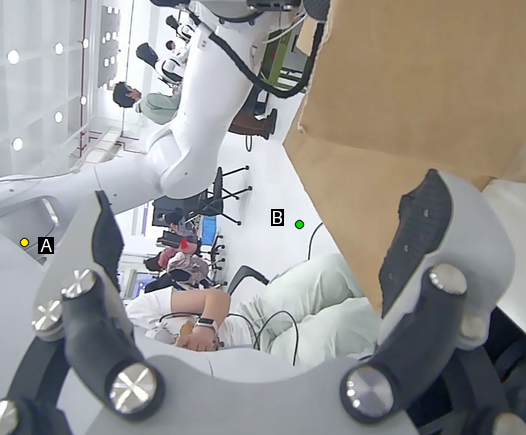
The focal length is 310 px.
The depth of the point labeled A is 416 mm.
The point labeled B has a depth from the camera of 2373 mm.
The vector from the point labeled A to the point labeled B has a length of 2041 mm.
